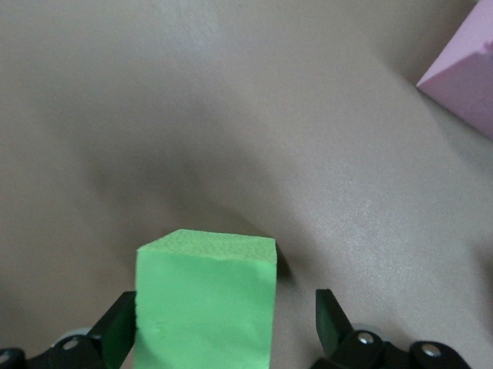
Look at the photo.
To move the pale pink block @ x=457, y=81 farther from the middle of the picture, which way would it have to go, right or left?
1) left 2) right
2

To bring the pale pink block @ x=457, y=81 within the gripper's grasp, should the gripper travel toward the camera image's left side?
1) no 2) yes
1

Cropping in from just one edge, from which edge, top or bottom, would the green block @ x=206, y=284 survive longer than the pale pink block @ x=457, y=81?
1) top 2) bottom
1

